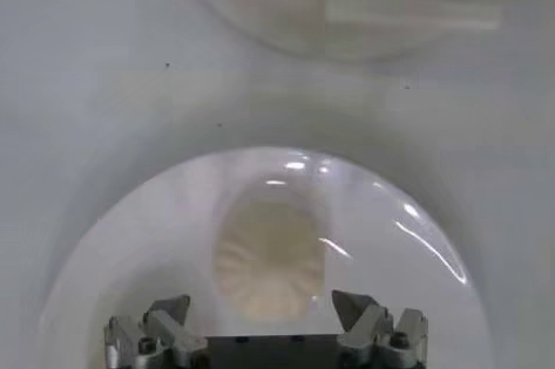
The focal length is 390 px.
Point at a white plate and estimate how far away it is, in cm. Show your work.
Location: (139, 260)
Opposite edges: (54, 287), (471, 286)
Apparent size = sqrt((471 - 54)^2 + (287 - 286)^2) = 417 px
True size ≈ 29.0 cm
Depth = focal length * true size / apparent size = 390 * 29.0 / 417 = 27.1 cm
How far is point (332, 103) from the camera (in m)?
0.302
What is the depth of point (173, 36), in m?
0.295
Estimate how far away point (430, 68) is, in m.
0.310
